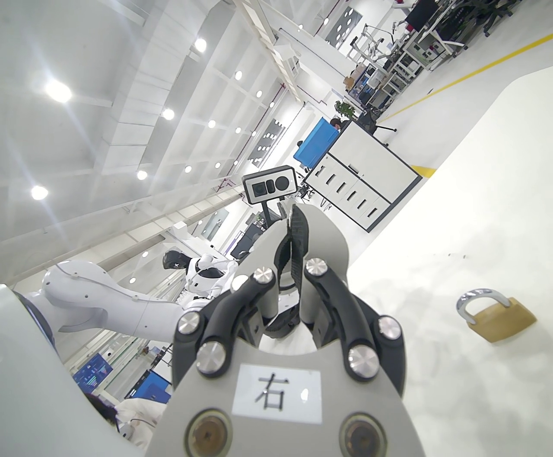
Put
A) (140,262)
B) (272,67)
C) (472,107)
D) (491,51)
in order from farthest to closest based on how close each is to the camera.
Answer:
(272,67), (140,262), (491,51), (472,107)

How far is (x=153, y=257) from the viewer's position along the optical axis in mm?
5327

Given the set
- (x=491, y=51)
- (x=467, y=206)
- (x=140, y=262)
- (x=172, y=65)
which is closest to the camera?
(x=467, y=206)

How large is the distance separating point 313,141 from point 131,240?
4.676 metres

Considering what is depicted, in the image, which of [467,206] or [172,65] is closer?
[467,206]

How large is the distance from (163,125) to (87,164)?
4.789 ft

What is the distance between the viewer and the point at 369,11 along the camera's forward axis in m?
5.097

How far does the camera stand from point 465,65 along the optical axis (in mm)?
2694

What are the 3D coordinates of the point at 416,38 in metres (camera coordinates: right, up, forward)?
(2.894, 3.826, 4.009)

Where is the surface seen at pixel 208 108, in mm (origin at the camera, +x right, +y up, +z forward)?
(-1595, 2470, 4489)

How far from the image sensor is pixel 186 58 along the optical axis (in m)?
3.246

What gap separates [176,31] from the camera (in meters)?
2.687

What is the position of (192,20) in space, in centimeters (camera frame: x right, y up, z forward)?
(-128.9, 290.4, 274.7)

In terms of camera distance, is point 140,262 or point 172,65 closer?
point 172,65

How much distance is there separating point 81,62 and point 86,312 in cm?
335.6

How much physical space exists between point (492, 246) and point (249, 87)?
6.338 meters

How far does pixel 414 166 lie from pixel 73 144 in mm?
4542

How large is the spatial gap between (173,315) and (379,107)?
6774 millimetres

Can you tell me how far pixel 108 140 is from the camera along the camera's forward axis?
299.4 cm

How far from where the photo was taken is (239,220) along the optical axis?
6444 millimetres

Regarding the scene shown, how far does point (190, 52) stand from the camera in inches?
125.83

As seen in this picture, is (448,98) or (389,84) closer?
(448,98)

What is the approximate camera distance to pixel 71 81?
2172mm
